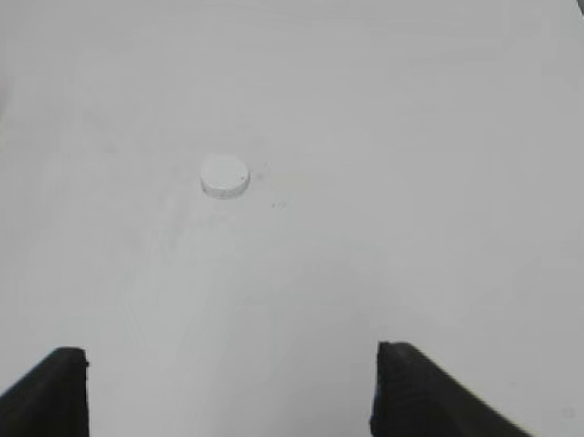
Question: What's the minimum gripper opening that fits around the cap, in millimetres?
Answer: 39

